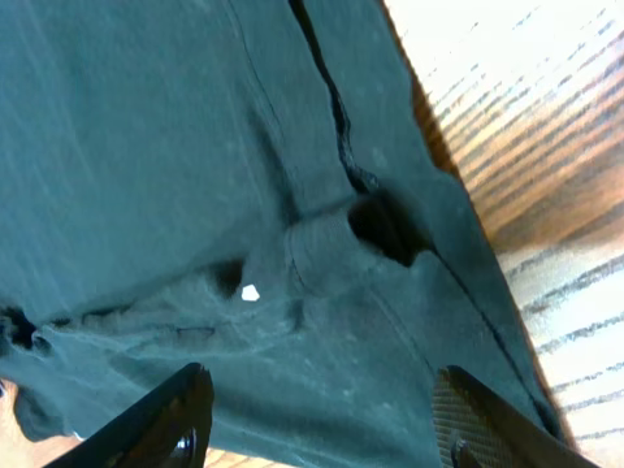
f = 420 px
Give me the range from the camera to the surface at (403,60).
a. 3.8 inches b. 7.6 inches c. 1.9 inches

a

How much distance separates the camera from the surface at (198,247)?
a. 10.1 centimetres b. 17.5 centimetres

b

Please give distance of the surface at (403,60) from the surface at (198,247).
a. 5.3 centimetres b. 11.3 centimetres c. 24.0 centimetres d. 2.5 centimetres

b

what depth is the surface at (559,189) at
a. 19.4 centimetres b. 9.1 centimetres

b

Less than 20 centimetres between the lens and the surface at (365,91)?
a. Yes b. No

a

